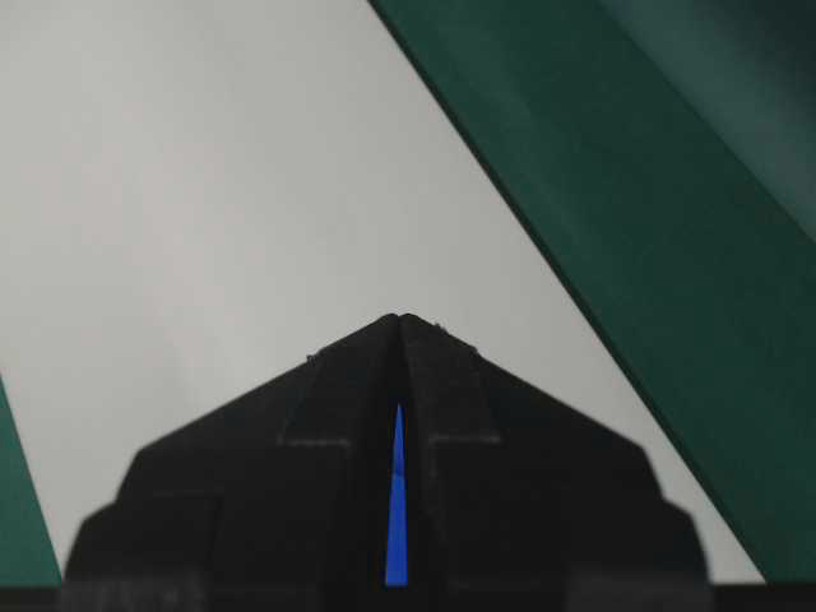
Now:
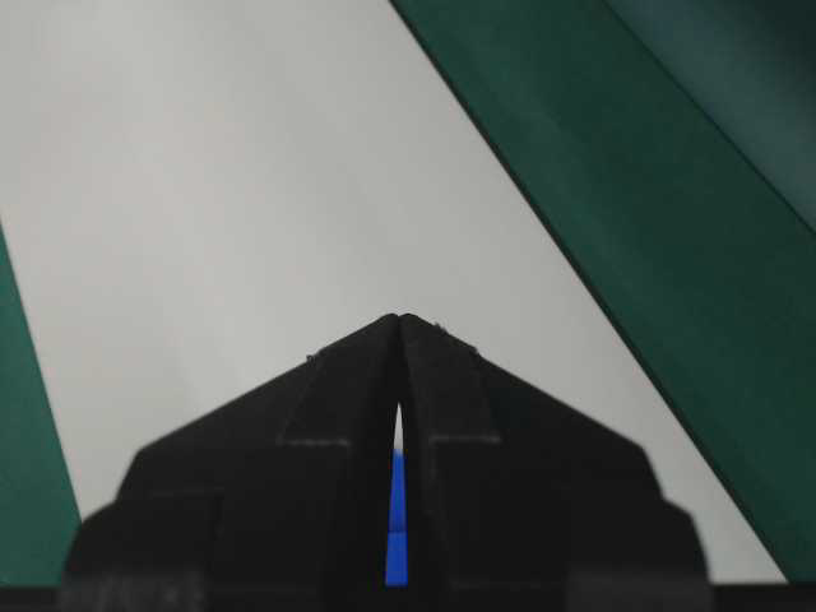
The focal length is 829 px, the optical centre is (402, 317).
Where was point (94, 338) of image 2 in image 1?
[65, 348]
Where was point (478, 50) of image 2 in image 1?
[450, 36]
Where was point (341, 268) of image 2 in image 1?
[315, 270]
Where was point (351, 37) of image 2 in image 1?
[319, 25]
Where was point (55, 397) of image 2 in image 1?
[27, 410]
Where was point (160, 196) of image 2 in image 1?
[127, 198]
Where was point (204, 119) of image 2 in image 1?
[170, 114]
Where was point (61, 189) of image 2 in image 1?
[25, 191]
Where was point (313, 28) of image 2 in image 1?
[279, 16]
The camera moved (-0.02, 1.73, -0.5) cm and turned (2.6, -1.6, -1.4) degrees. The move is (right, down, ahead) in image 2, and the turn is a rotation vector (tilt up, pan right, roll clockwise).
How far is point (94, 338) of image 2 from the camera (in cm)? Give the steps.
In image 1: (65, 348)
Lens distortion: small
With the camera's turn undone = (65, 348) rotated by (-2.6, 1.6, 1.4) degrees = (90, 377)
Disparity in y = 377 - 338 = 39 px
Pixels from centre = 377 - 317 = 60 px
Depth = (focal length * move down - pixels from centre * move ahead) / disparity = (829 * 1.73 - 60 * (-0.5)) / 39 = (1434.17 - (-30)) / 39 = 1464.17 / 39 = 37.5 cm
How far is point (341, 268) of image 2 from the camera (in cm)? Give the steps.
In image 1: (315, 270)
Lens distortion: small
With the camera's turn undone = (315, 270) rotated by (-2.6, 1.6, 1.4) degrees = (339, 306)
Disparity in y = 306 - 268 = 38 px
Pixels from centre = 306 - 317 = -11 px
Depth = (focal length * move down - pixels from centre * move ahead) / disparity = (829 * 1.73 - (-11) * (-0.5)) / 38 = (1434.17 - 5.5) / 38 = 1428.67 / 38 = 37.6 cm
